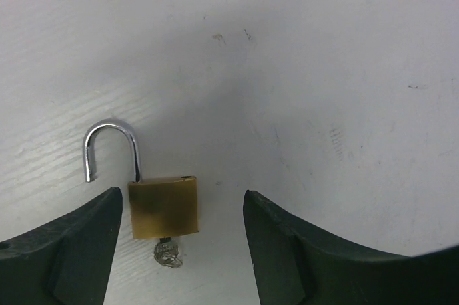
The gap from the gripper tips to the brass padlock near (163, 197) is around 1.0 cm.
